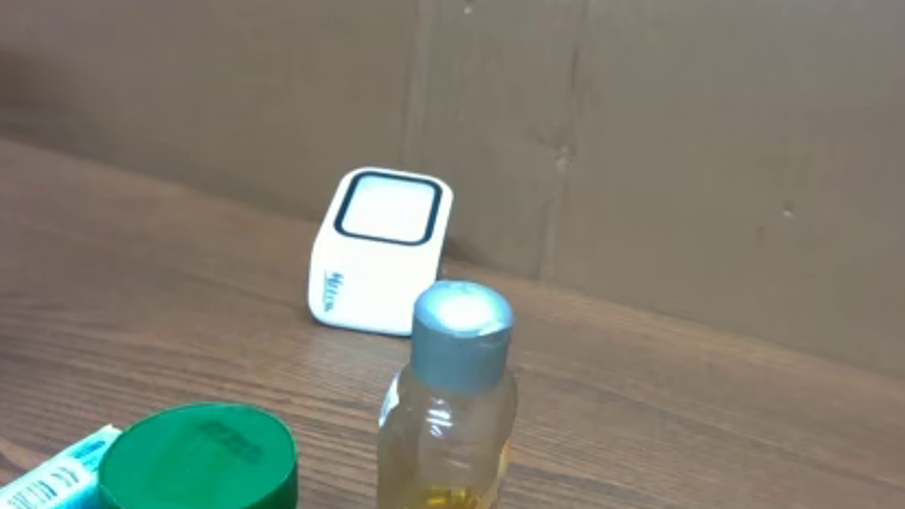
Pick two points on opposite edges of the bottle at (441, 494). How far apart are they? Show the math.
Actual span ≈ 3.7 cm
Edges: (381, 485), (493, 503)
Span in the image = √((493 − 381)² + (503 − 485)²) = 113 px
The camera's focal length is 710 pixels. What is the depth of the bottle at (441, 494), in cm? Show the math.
Distance from the camera = focal length × actual span ÷ span in the image = 710 × 3.7 ÷ 113 = 23.2 cm
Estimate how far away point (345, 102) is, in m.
0.66
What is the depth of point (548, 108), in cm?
60.4
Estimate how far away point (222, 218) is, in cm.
67.3
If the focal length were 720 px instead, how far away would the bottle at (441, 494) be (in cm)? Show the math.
Distance from the camera = focal length × actual span ÷ span in the image = 720 × 3.7 ÷ 113 = 23.6 cm
